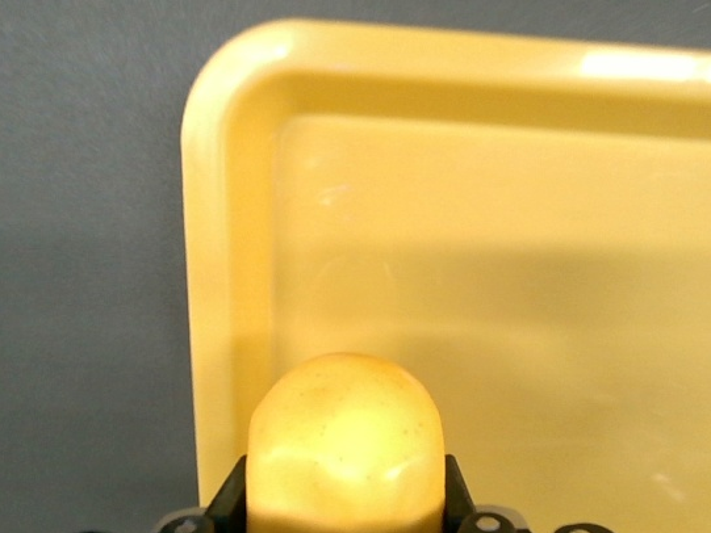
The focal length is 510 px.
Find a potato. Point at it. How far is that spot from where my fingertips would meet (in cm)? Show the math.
Where the fingertips would meet: pixel (349, 502), depth: about 16.4 cm
Potato: pixel (342, 444), depth: about 12.6 cm
Ahead = object depth - fingertip depth = 12.6 - 16.4 = -3.8 cm
Right of the fingertips: about 0.1 cm
Down from the fingertips: about -2.9 cm
Straight-line distance = sqrt(ahead^2 + right^2 + down^2) = sqrt((-3.8)^2 + 0.1^2 + (-2.9)^2) = 4.8 cm
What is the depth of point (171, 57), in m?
0.177
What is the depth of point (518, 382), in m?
0.219
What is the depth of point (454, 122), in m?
0.185
